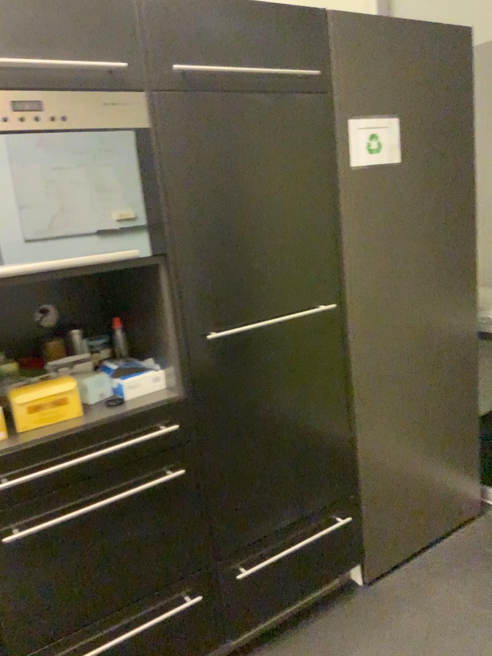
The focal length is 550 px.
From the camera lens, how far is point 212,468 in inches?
60.5

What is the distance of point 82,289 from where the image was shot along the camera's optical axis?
182 cm

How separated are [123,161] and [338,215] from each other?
27.3 inches

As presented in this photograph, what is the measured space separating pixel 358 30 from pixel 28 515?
5.24ft

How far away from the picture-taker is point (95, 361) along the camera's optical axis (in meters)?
1.61

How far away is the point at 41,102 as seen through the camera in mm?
1181

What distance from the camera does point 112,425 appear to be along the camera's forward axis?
1352 millimetres

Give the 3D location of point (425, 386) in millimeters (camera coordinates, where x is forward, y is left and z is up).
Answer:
(2027, -666, -244)

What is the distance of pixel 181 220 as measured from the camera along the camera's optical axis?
4.56 ft

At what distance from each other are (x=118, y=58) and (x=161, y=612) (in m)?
1.42

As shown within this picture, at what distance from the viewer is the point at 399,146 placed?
5.84 ft

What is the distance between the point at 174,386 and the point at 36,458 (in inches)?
15.0

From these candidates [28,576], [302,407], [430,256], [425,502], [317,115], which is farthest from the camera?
[425,502]

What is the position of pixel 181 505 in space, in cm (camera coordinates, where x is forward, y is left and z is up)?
(150, 17, -50)

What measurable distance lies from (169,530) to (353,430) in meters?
0.70

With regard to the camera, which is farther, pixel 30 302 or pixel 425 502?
pixel 425 502

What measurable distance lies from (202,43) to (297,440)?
114 cm

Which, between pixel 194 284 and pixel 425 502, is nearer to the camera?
pixel 194 284

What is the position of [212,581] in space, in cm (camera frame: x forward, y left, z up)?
(158, 9, -75)

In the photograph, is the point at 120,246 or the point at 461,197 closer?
the point at 120,246

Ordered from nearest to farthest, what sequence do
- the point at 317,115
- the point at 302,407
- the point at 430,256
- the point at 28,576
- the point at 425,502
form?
the point at 28,576, the point at 317,115, the point at 302,407, the point at 430,256, the point at 425,502

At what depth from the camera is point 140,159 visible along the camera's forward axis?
1.31 m

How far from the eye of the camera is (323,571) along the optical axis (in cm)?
184
